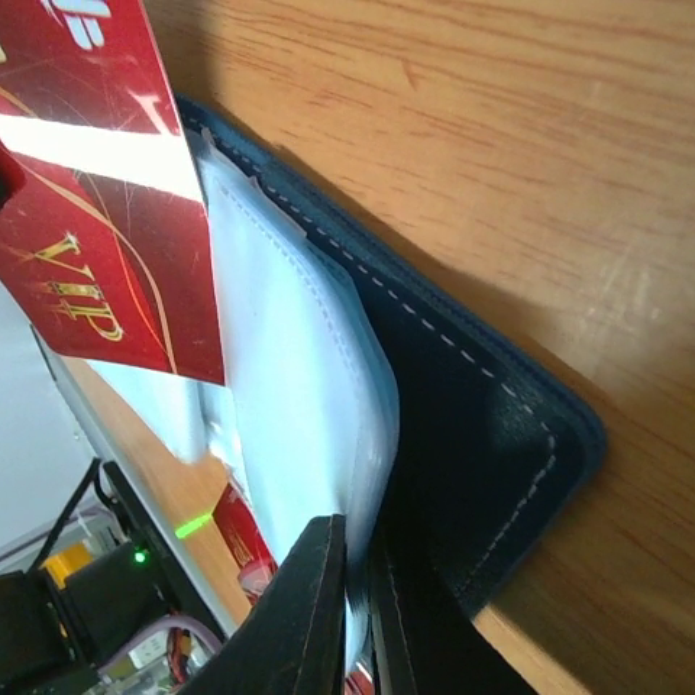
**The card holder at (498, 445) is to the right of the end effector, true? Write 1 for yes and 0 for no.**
1

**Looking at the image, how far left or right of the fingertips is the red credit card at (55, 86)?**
45 millimeters to the left.

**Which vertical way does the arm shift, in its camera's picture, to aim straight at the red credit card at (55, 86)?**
Up in the wrist-cam view.

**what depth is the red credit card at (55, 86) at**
It's roughly 84 millimeters from the lens.

